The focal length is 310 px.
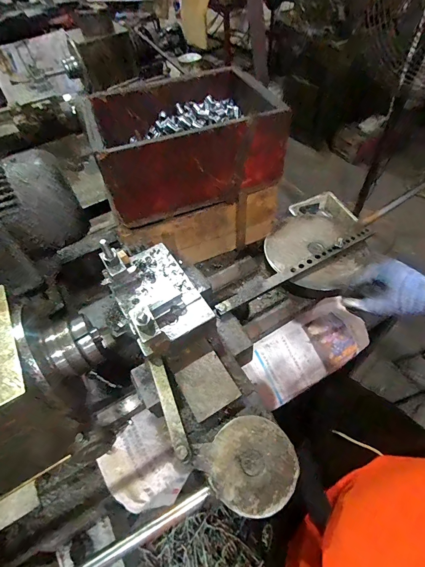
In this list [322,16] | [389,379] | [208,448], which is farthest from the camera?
[322,16]

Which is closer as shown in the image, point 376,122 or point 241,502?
point 241,502

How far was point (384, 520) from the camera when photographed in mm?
331

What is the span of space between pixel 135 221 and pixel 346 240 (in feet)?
1.32

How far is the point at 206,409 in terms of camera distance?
40.1cm

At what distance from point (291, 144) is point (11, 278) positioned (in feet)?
7.77

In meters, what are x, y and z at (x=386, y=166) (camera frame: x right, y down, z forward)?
(1.349, -0.909, 2.369)

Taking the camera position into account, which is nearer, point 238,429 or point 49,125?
point 238,429

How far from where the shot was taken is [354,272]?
0.54 m

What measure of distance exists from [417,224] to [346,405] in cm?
167.5

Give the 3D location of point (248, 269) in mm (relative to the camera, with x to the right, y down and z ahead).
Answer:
(70, -27, 585)

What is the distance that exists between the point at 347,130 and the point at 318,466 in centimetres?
237.0

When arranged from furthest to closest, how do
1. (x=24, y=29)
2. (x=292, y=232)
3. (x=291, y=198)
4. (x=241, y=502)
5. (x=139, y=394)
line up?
(x=24, y=29), (x=291, y=198), (x=292, y=232), (x=139, y=394), (x=241, y=502)

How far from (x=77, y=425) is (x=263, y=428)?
0.24m

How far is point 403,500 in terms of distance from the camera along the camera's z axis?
32.9 centimetres

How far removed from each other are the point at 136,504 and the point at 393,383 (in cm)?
113.6

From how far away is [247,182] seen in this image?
2.040 ft

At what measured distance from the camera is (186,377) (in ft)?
1.40

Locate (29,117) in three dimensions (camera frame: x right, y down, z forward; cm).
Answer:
(-58.0, -52.7, 97.0)

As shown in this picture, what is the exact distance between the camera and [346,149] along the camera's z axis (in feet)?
7.63

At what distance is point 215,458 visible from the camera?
357mm

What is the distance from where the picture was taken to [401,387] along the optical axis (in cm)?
123.6

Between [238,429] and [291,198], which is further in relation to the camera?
[291,198]
